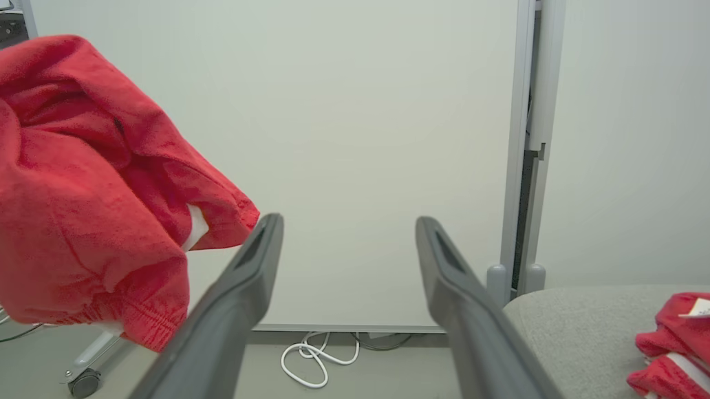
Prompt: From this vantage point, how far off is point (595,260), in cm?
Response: 70.3 cm.

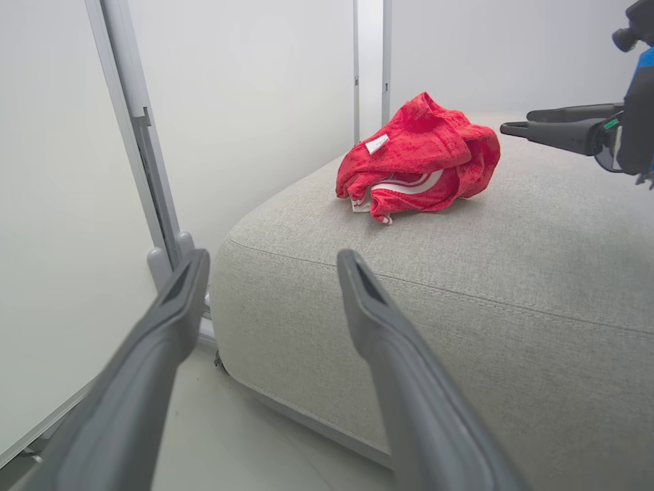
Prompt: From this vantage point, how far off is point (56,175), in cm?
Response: 43.9 cm.

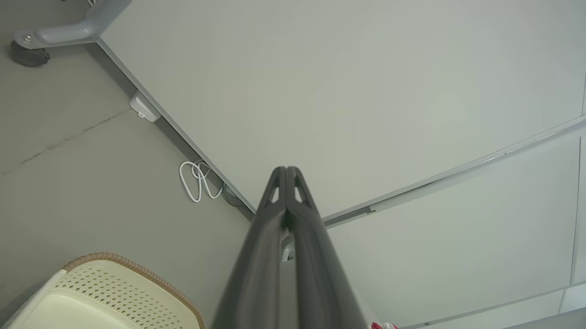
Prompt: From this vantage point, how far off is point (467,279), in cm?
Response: 113.9 cm.

